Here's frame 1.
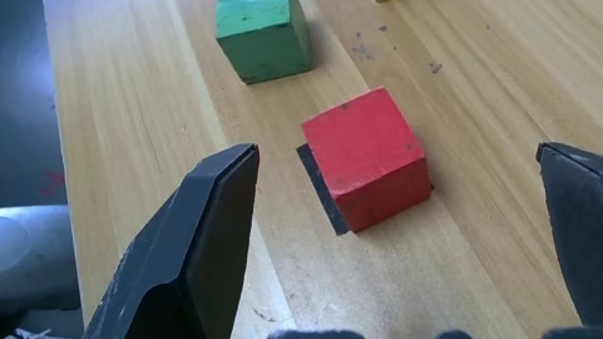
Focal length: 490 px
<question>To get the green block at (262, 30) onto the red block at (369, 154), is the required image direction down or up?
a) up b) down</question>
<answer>b</answer>
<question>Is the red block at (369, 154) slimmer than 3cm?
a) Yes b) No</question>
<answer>b</answer>
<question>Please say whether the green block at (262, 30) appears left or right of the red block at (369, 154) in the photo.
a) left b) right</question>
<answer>a</answer>
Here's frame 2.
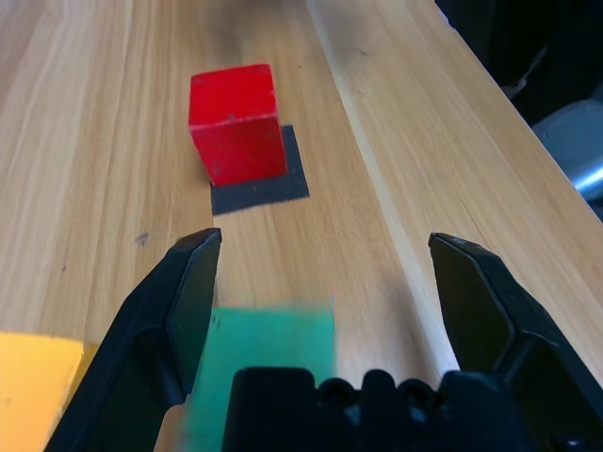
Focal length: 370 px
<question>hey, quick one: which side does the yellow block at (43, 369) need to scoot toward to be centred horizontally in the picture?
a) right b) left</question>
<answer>a</answer>
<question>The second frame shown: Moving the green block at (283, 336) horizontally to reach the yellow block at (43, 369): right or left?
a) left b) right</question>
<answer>a</answer>
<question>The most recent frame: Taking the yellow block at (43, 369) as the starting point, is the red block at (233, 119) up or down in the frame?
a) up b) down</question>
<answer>a</answer>
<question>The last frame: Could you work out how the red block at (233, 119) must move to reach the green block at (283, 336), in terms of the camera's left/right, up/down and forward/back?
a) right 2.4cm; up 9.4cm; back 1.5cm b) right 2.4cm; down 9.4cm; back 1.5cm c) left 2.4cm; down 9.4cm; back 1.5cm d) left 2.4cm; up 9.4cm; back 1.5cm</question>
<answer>b</answer>
